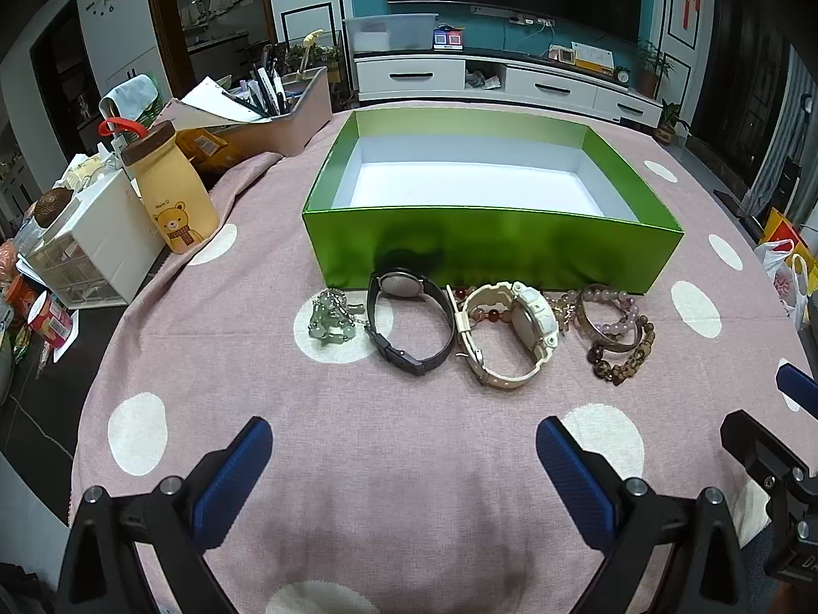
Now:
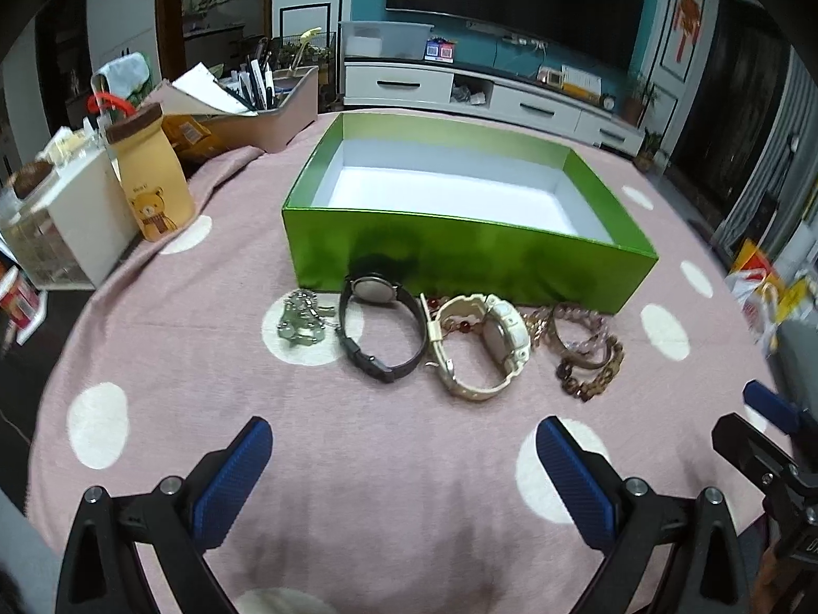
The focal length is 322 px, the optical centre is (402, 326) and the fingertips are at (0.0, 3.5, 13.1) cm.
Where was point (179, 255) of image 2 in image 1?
[207, 265]
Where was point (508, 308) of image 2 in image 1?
[534, 294]
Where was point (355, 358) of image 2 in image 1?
[386, 353]
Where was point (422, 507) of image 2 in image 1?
[456, 498]
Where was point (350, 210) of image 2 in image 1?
[371, 208]
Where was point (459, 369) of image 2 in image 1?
[489, 358]
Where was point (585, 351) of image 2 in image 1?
[615, 333]
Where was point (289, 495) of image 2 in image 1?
[325, 491]
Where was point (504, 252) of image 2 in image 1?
[529, 238]
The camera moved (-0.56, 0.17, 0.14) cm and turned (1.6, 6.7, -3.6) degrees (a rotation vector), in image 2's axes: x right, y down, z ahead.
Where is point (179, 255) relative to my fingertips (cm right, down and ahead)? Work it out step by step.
In image 1: (207, 265)
Lens distortion: too large to triangulate
Estimated depth ≈ 24.6 cm
Right of the camera ≈ -21.2 cm
Down from the camera ≈ -6.7 cm
Offset = (right, down, depth) − fingertips = (-21.2, -6.7, 24.6) − (0.0, 3.5, 13.1) = (-21.2, -10.2, 11.5) cm
Would closing now pinch that exact spot? no
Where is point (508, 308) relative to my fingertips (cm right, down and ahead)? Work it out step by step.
In image 1: (534, 294)
Lens distortion: too large to triangulate
Estimated depth ≈ 18.6 cm
Right of the camera ≈ 6.4 cm
Down from the camera ≈ -1.1 cm
Offset = (right, down, depth) − fingertips = (6.4, -1.1, 18.6) − (0.0, 3.5, 13.1) = (6.4, -4.6, 5.5) cm
Would closing now pinch that exact spot? no
